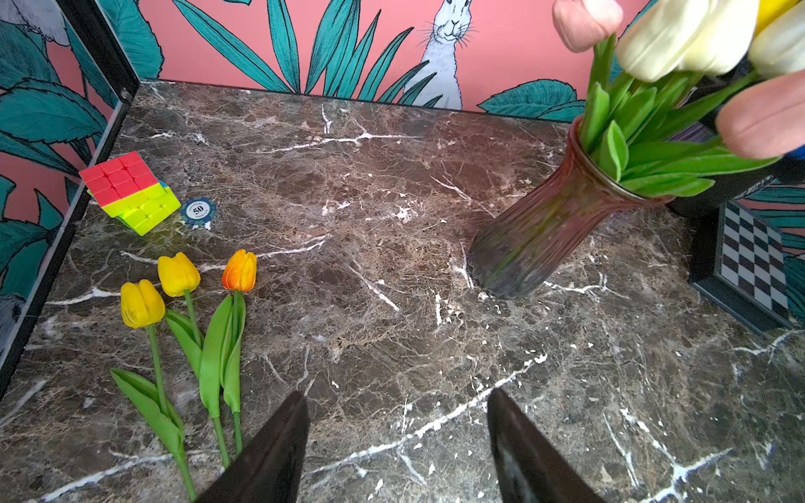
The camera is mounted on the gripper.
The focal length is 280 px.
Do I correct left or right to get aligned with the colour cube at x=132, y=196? Left.
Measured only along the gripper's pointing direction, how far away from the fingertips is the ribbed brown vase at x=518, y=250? 0.224 metres.
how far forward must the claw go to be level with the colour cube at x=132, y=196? 0.229 metres.
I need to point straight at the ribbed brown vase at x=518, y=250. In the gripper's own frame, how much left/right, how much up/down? Right 0.141 metres and down 0.064 metres.
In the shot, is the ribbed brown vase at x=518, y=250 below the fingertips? No.
